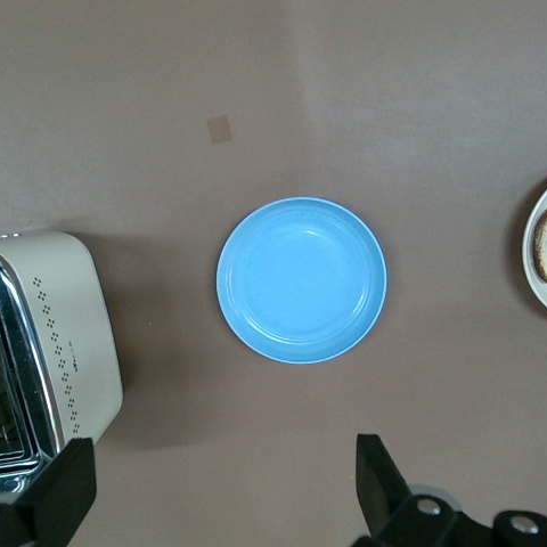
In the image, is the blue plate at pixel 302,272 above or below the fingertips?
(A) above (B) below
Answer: A
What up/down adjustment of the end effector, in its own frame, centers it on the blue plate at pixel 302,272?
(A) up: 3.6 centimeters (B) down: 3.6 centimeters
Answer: A
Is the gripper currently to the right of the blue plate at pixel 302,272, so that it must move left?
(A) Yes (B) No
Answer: B
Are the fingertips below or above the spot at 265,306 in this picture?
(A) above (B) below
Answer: B
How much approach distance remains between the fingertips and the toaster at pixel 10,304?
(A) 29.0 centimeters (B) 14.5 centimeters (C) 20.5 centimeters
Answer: C
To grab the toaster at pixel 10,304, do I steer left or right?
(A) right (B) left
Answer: B
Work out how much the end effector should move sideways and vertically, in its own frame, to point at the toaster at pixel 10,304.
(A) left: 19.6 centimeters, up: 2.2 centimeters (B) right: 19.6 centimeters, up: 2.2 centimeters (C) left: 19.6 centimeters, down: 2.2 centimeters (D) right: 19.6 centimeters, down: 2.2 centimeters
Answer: A
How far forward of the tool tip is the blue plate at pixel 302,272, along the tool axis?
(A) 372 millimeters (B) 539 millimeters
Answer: A
